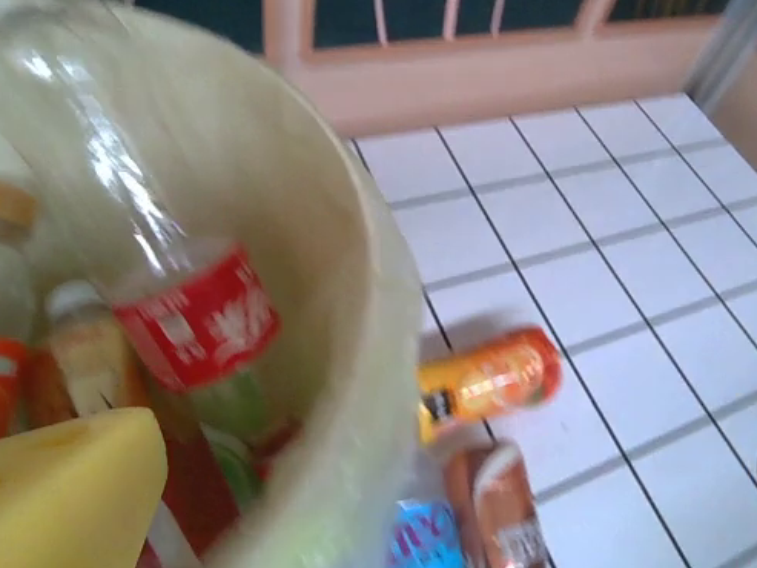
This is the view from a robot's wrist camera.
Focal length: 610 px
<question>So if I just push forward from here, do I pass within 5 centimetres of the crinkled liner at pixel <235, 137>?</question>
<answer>no</answer>
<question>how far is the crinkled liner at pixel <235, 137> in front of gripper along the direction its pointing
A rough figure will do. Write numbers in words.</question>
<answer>nineteen centimetres</answer>
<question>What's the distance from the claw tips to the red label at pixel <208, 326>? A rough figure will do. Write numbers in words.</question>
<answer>nineteen centimetres</answer>
